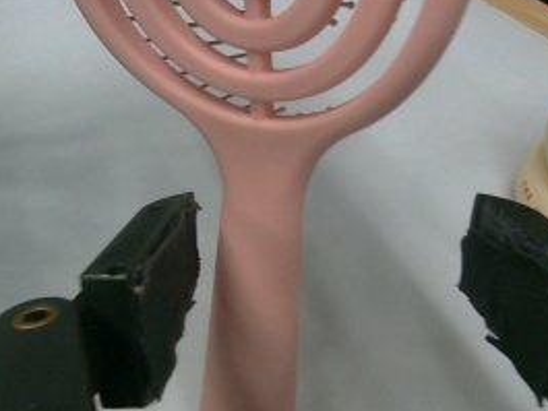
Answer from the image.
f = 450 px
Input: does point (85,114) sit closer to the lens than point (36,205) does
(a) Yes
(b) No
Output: (b)
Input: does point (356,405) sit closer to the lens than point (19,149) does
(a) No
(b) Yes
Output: (b)
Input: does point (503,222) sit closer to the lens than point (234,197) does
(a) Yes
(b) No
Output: (a)
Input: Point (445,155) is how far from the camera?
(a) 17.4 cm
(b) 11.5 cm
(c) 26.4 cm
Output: (c)
